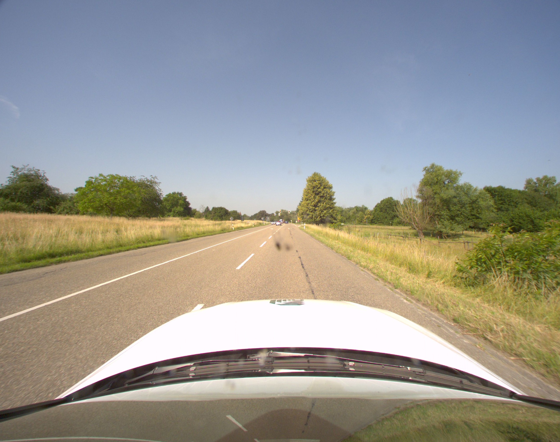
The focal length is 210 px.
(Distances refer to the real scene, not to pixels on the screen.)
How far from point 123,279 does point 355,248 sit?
11.1 m

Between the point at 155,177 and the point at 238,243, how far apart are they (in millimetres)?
48202

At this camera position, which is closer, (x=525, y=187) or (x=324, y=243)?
(x=324, y=243)

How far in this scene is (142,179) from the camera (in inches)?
2009

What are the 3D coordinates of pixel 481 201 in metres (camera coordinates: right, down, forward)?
(41.47, -3.74, 44.04)

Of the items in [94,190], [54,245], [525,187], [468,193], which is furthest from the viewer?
[525,187]

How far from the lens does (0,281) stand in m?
5.38

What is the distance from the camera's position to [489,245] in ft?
17.7

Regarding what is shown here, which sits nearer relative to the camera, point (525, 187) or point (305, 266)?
point (305, 266)

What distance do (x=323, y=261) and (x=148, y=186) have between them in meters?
58.4

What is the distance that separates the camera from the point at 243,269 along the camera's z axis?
6539mm

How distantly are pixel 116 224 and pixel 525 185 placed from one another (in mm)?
118848

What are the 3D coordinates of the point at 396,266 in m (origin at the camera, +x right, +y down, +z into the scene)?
(4.23, 1.73, 7.85)

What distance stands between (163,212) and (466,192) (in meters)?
72.2

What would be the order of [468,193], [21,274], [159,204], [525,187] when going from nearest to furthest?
[21,274] < [468,193] < [159,204] < [525,187]

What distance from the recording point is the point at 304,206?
5215 centimetres

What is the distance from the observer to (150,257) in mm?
9031

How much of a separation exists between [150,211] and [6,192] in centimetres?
2561

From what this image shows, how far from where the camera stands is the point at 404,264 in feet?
26.2

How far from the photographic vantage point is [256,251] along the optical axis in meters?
10.4

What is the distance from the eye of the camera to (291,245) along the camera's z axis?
1270cm

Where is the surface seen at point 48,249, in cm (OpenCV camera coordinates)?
(-1045, 129, 931)

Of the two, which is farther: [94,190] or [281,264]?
[94,190]
